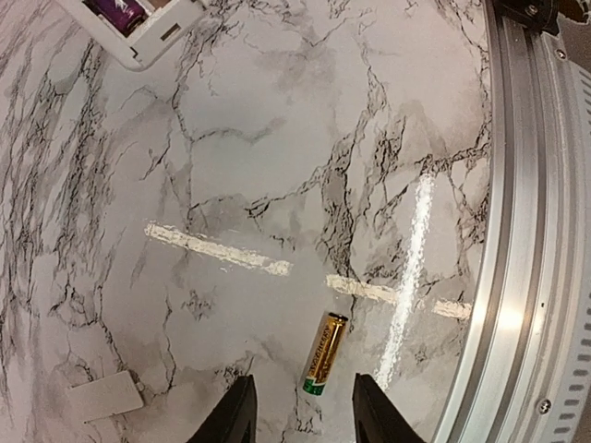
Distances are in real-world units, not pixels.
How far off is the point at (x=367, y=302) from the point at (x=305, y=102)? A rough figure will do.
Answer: roughly 5 inches
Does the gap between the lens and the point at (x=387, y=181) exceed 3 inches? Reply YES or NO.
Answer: YES
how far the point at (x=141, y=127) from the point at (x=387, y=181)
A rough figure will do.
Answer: roughly 6 inches
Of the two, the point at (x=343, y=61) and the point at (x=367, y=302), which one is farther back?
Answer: the point at (x=343, y=61)
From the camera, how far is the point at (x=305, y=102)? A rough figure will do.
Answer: roughly 7 inches
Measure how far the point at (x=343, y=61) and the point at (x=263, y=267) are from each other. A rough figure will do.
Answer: roughly 5 inches
